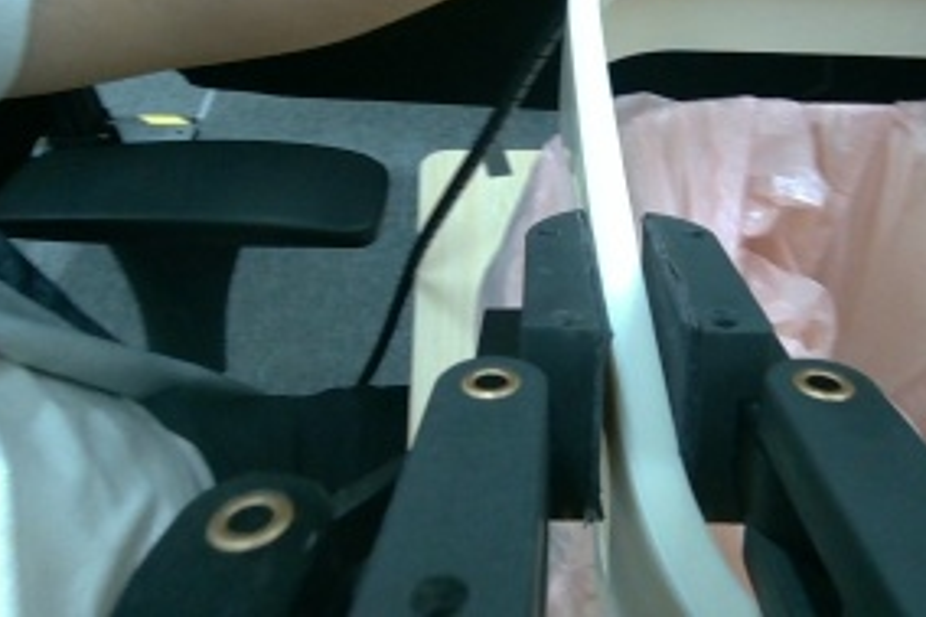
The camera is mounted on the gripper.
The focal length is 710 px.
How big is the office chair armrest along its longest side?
25.4 centimeters
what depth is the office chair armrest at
49.2 centimeters
